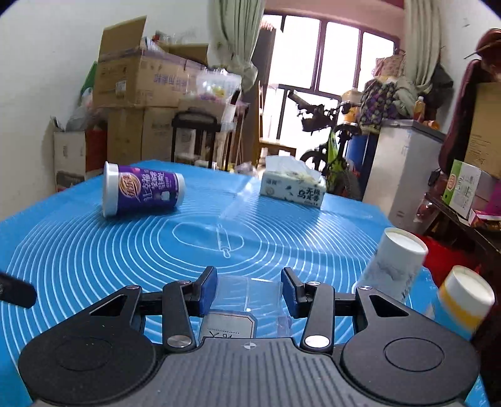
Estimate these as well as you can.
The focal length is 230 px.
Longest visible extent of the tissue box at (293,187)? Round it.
13 cm
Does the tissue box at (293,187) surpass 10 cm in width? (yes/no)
no
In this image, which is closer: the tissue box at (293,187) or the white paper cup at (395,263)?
the white paper cup
